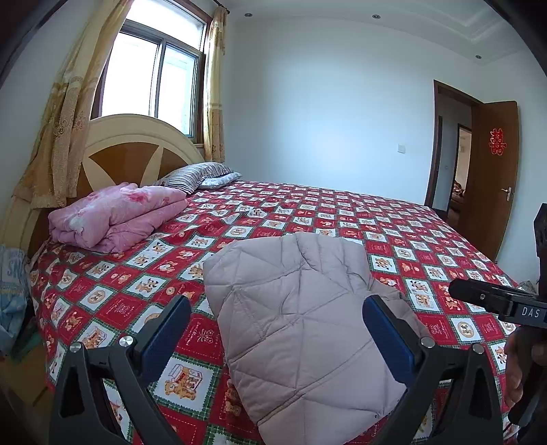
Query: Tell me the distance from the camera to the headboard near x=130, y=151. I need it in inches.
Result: Roughly 38.3 inches.
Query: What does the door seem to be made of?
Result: The door seems to be made of wood.
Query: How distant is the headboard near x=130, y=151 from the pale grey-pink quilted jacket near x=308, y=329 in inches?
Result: Roughly 52.6 inches in a straight line.
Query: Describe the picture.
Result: A pale quilted garment lies on a bed with a red patterned cover in a bright bedroom, with dark gripper fingers at the bottom edge.
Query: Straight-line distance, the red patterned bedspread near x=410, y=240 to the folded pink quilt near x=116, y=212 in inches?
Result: About 40.9 inches.
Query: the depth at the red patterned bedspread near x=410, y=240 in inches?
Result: Roughly 27.4 inches.
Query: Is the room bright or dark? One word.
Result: Bright
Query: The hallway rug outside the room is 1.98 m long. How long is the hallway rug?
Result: The hallway rug is 1.98 m long.
